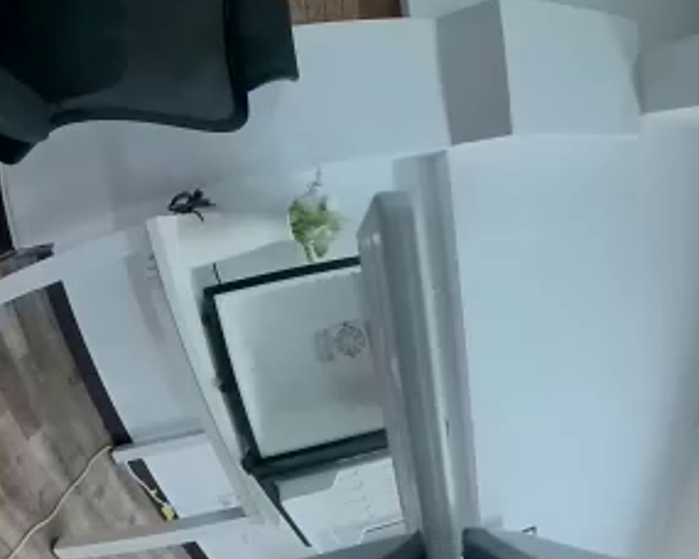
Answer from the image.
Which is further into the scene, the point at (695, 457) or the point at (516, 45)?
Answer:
I think the point at (695, 457).
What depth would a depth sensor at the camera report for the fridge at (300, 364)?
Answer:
Roughly 0.98 metres from the viewpoint.
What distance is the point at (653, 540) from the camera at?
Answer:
I'd say 1.66 metres.
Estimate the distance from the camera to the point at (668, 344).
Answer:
Maybe 1.33 metres.
